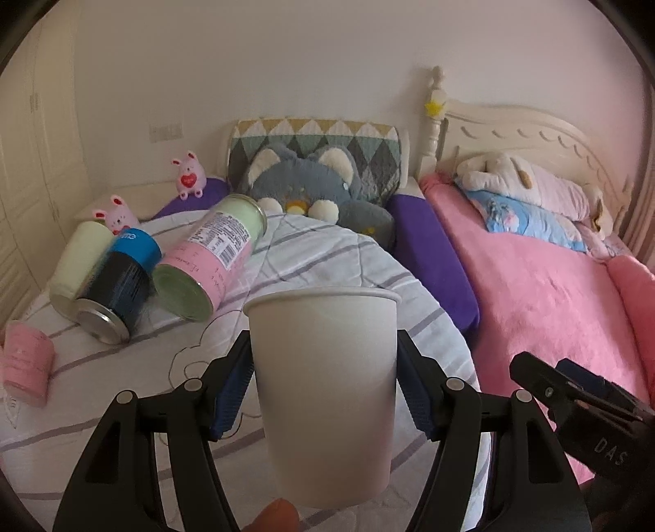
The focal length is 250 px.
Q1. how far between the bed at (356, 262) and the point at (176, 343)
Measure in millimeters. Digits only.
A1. 205

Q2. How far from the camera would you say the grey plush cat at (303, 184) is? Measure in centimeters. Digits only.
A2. 77.7

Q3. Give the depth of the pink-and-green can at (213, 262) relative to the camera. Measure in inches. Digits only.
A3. 7.7

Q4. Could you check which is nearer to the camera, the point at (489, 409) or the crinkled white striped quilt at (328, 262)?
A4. point at (489, 409)

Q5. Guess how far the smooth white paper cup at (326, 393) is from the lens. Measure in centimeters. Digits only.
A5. 7.8

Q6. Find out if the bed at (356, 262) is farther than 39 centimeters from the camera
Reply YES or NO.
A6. NO

